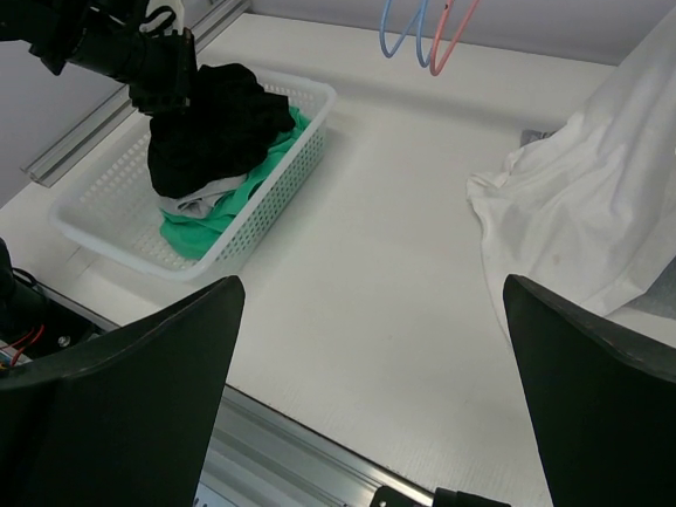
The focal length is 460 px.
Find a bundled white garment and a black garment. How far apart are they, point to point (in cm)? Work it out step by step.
Bundled white garment: at (588, 211), depth ≈ 52.6 cm
Black garment: at (208, 143), depth ≈ 54.5 cm
Offset across the image ≈ 45.4 cm
Depth offset = 54.5 − 52.6 = 1.9 cm
Straight-line distance = √(offset across the image² + depth offset²) = √(45.4² + 1.9²) = 45.4 cm
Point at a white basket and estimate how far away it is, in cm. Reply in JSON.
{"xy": [108, 211], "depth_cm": 63.8}
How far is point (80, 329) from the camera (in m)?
0.58
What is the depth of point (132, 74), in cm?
46.5
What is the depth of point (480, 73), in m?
0.79
